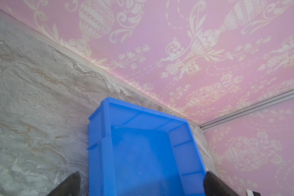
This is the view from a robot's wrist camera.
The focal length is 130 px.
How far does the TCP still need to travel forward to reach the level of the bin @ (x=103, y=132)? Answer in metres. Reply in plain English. To be level with the bin @ (x=103, y=132), the gripper must still advance 0.115 meters.
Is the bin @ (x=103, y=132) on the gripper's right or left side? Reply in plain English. From the hand's current position, the bin @ (x=103, y=132) is to the left.
